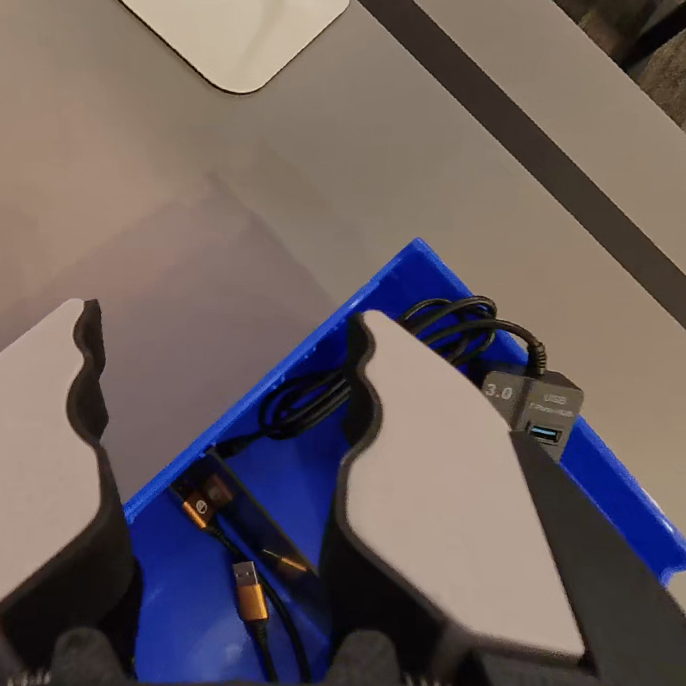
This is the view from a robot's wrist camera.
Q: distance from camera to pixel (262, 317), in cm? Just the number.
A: 34.6
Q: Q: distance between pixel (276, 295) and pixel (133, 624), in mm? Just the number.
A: 207
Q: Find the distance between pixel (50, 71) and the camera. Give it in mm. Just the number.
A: 317
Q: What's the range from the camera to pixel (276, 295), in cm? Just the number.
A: 35.5
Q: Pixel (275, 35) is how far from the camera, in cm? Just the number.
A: 40.6
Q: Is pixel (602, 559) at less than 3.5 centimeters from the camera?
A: Nope
